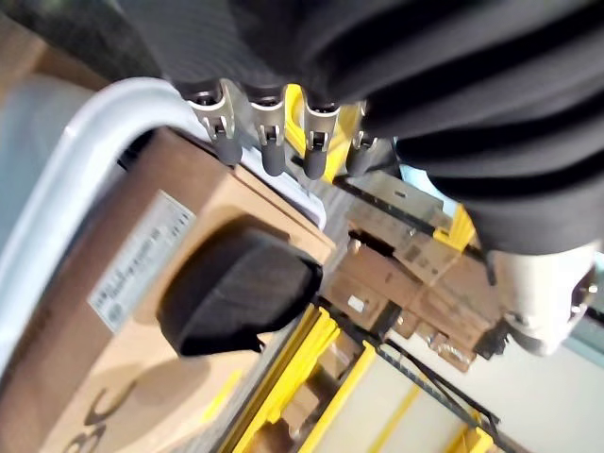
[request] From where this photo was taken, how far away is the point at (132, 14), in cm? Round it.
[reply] 6 cm, roughly.
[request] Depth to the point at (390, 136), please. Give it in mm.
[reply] Estimated at 75 mm.
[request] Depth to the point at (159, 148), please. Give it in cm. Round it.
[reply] Close to 27 cm.
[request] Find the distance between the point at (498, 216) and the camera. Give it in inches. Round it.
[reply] The camera is 5 in from the point at (498, 216).
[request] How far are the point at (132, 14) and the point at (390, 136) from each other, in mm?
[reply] ~63 mm
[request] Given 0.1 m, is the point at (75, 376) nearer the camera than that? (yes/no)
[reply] No.
